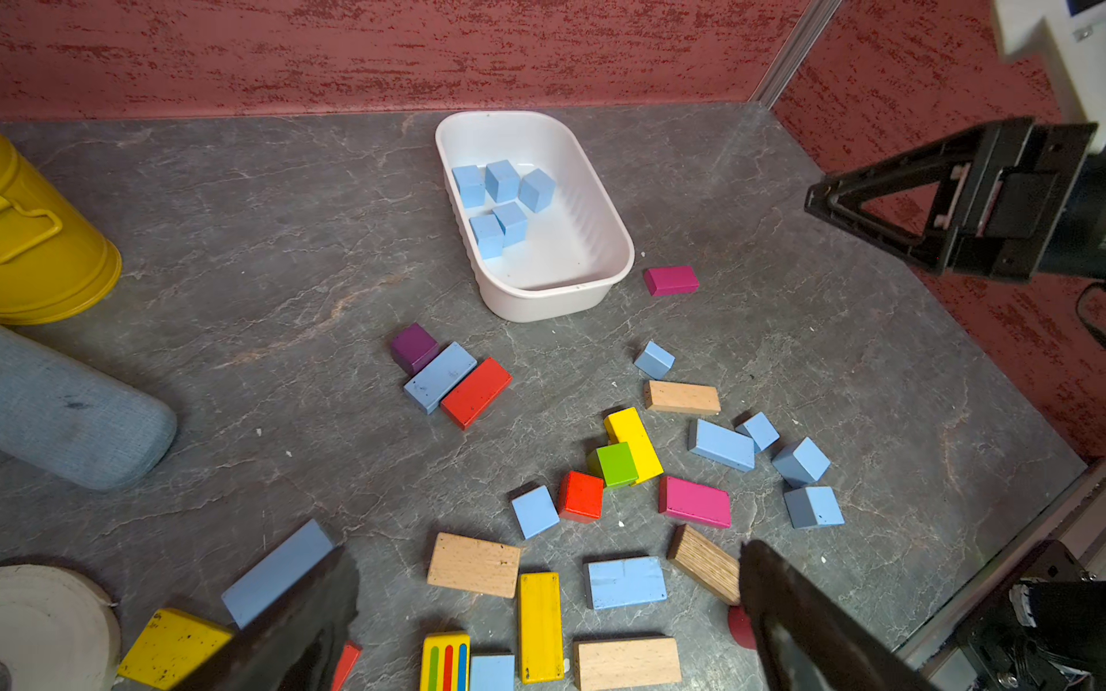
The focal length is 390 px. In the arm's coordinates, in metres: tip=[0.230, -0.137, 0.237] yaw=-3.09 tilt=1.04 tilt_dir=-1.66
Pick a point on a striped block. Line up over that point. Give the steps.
Striped block: pixel (443, 646)
Going straight down, the gripper lands at: (483, 587)
Offset right in the picture ≈ -0.022 m
Offset up in the picture ≈ -0.030 m
Picture right, in the arm's axes = (cos(yaw), sin(yaw)) = (cos(-3.09), sin(-3.09)) = (-0.999, -0.052)
Picture up, in the arm's axes = (-sin(yaw), cos(yaw)) = (0.052, -0.999)
Move = offset right · picture right + offset up · picture up = -0.022 · (-0.999, -0.052) + (-0.030) · (0.052, -0.999) = (0.020, 0.031) m
Target = tip + move = (0.230, -0.137) + (0.020, 0.031) = (0.250, -0.106) m
Distance to move = √(0.020² + 0.031²) = 0.037 m
Lined up already (within 0.02 m)? 0.037 ≥ 0.02, so no
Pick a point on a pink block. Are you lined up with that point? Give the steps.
Pink block: pixel (693, 502)
Going straight down, the gripper lands at: (483, 587)
Offset right in the picture ≈ 0.177 m
Offset up in the picture ≈ 0.059 m
Picture right, in the arm's axes = (cos(yaw), sin(yaw)) = (cos(-3.09), sin(-3.09)) = (-0.999, -0.052)
Picture up, in the arm's axes = (-sin(yaw), cos(yaw)) = (0.052, -0.999)
Move = offset right · picture right + offset up · picture up = 0.177 · (-0.999, -0.052) + 0.059 · (0.052, -0.999) = (-0.174, -0.068) m
Target = tip + move = (0.230, -0.137) + (-0.174, -0.068) = (0.056, -0.205) m
Distance to move = √((-0.174)² + (-0.068)²) = 0.187 m
Lined up (within 0.02 m)? 0.187 ≥ 0.02, so no
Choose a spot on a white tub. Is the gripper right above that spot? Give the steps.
White tub: pixel (581, 228)
Going straight down, the gripper lands at: (483, 587)
Offset right in the picture ≈ 0.090 m
Offset up in the picture ≈ 0.348 m
Picture right, in the arm's axes = (cos(yaw), sin(yaw)) = (cos(-3.09), sin(-3.09)) = (-0.999, -0.052)
Picture up, in the arm's axes = (-sin(yaw), cos(yaw)) = (0.052, -0.999)
Move = offset right · picture right + offset up · picture up = 0.090 · (-0.999, -0.052) + 0.348 · (0.052, -0.999) = (-0.072, -0.352) m
Target = tip + move = (0.230, -0.137) + (-0.072, -0.352) = (0.158, -0.489) m
Distance to move = √((-0.072)² + (-0.352)²) = 0.359 m
Lined up (within 0.02 m)? 0.359 ≥ 0.02, so no
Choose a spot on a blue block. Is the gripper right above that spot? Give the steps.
Blue block: pixel (255, 591)
Going straight down, the gripper lands at: (483, 587)
Offset right in the picture ≈ -0.142 m
Offset up in the picture ≈ -0.002 m
Picture right, in the arm's axes = (cos(yaw), sin(yaw)) = (cos(-3.09), sin(-3.09)) = (-0.999, -0.052)
Picture up, in the arm's axes = (-sin(yaw), cos(yaw)) = (0.052, -0.999)
Move = offset right · picture right + offset up · picture up = -0.142 · (-0.999, -0.052) + (-0.002) · (0.052, -0.999) = (0.142, 0.009) m
Target = tip + move = (0.230, -0.137) + (0.142, 0.009) = (0.372, -0.128) m
Distance to move = √(0.142² + 0.009²) = 0.142 m
Lined up (within 0.02 m)? 0.142 ≥ 0.02, so no
